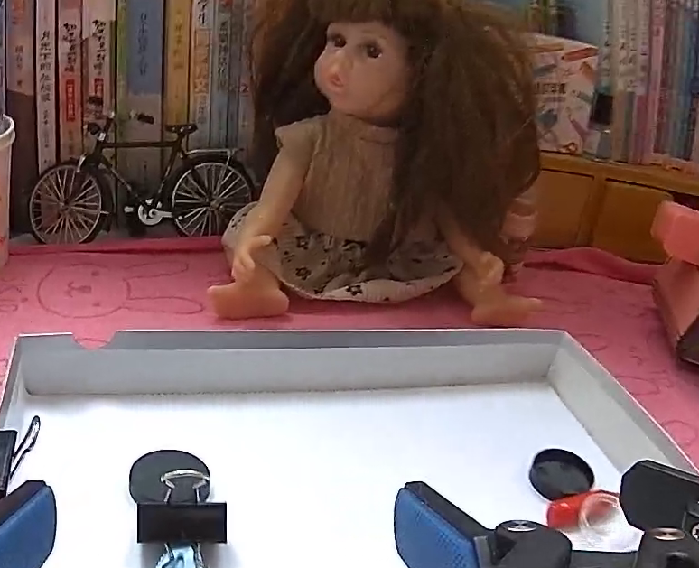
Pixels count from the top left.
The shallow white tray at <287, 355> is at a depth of 33.8 centimeters.
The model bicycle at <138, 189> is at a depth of 48.7 centimeters.
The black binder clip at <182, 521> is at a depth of 22.8 centimeters.
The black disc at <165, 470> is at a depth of 26.4 centimeters.
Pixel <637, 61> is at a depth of 55.8 centimeters.
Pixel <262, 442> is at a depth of 30.5 centimeters.
